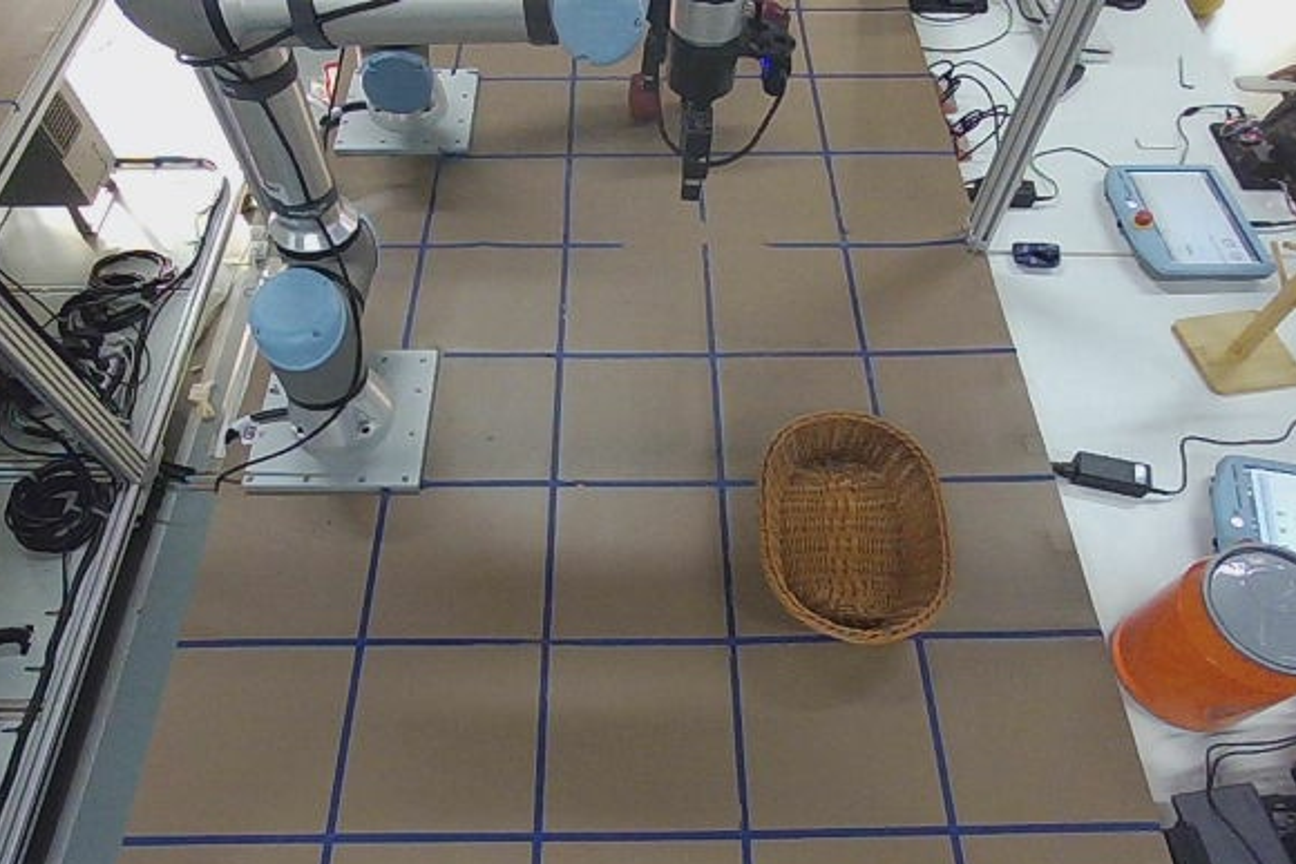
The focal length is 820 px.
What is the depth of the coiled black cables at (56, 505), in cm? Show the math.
True size ~ 21.4 cm
Endpoints: (34, 548), (77, 462)
Apparent size = sqrt((77 - 34)**2 + (548 - 462)**2) = 96 px
Depth = focal length * true size / apparent size = 820 * 21.4 / 96 = 182.8 cm
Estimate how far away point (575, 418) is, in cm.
124.0
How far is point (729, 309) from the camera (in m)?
1.350
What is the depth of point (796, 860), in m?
0.931
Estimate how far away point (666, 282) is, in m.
1.388
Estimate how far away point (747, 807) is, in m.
0.962
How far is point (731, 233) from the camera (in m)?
1.443
